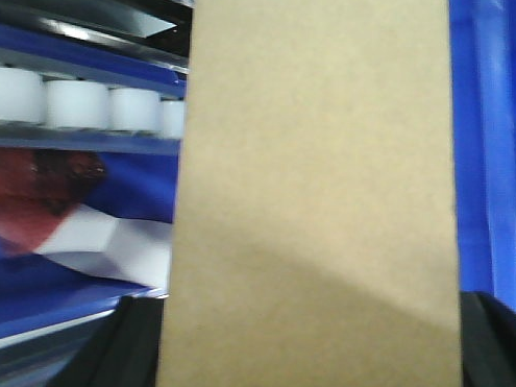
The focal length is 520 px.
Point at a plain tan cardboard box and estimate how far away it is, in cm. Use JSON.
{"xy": [313, 217], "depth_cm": 9.3}
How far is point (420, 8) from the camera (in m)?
0.098
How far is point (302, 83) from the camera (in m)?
0.097
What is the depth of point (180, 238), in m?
0.093
